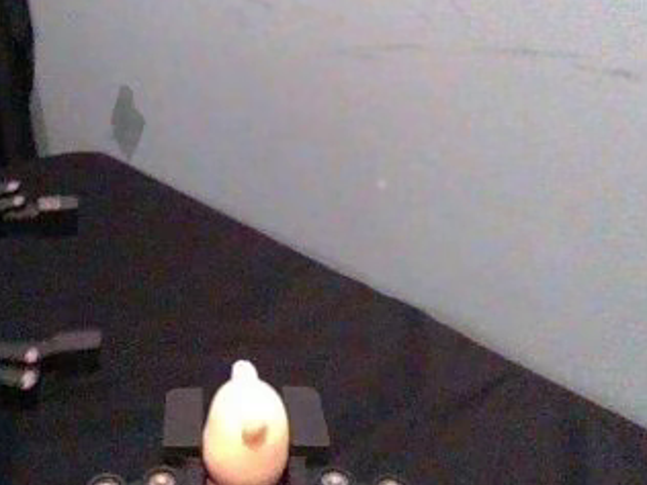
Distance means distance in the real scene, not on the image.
the point at 453,131 to the point at 148,434 straight line ... 24.0 centimeters.
viewer distance to the point at 148,434 ... 43.2 centimeters.
the point at 453,131 distance from lens ... 47.5 centimeters.
the point at 306,107 to the point at 510,138 dist ... 16.4 centimeters.
the point at 510,138 camera depth ... 44.9 centimeters.
camera depth of the point at 306,107 ... 56.3 centimeters.
nearest pick (the point at 365,414, the point at 355,291) ... The point at 365,414.
the point at 562,438 camera depth ... 42.9 centimeters.
